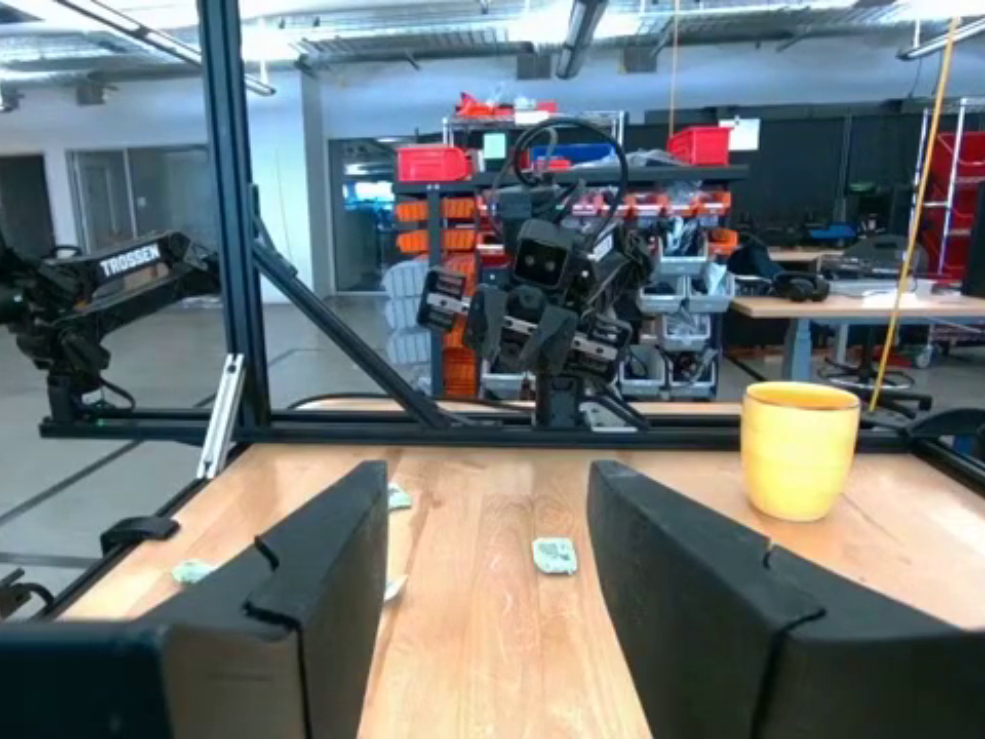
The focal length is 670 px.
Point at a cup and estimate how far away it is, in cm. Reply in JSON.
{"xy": [799, 413], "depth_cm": 52.3}
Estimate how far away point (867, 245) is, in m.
3.13
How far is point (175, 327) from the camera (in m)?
5.16
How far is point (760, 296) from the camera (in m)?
2.33
